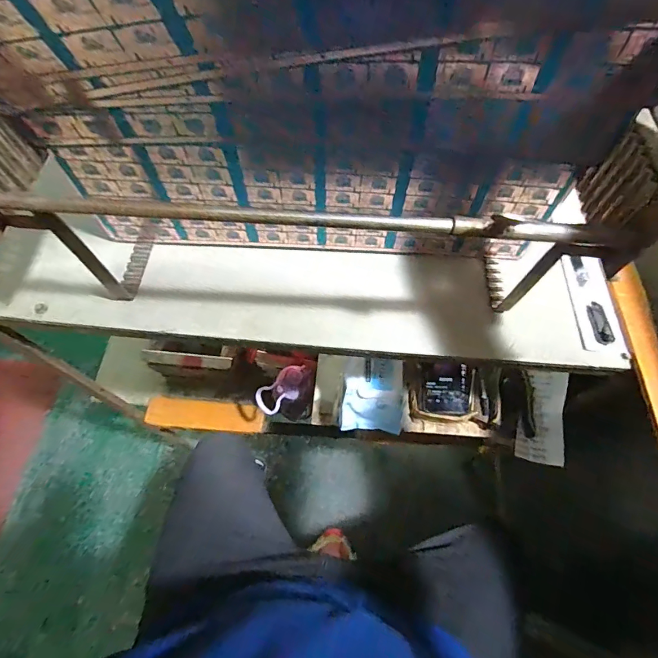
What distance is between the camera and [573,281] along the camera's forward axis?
48.1 centimetres

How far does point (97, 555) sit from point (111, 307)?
0.95 meters

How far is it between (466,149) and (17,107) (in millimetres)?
374

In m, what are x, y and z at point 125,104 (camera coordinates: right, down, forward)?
(-0.161, -0.182, 0.321)

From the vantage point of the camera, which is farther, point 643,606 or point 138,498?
point 138,498

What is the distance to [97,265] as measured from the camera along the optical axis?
418 millimetres

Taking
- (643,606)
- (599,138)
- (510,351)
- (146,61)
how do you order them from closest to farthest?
(146,61) < (599,138) < (510,351) < (643,606)

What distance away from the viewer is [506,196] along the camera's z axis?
39.9 cm

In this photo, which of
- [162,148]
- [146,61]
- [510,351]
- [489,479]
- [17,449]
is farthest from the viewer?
[17,449]

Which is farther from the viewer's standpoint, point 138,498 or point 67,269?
point 138,498

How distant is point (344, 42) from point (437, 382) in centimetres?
49.9

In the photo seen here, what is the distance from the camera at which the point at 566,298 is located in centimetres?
47.2

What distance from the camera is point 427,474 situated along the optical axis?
1187 millimetres

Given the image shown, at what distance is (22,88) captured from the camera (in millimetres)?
308

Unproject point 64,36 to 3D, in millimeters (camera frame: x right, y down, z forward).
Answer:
(-169, -191, 259)

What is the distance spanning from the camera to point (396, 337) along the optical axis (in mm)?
464

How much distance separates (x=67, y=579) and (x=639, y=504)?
4.269 feet

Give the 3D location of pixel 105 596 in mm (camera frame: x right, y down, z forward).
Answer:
(-561, 675, 1105)

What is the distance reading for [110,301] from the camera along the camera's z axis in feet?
1.59

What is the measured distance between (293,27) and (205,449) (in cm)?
67.8

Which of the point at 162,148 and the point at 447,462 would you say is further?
the point at 447,462

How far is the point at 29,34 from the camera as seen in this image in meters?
0.26

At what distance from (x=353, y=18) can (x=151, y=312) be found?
1.218 feet
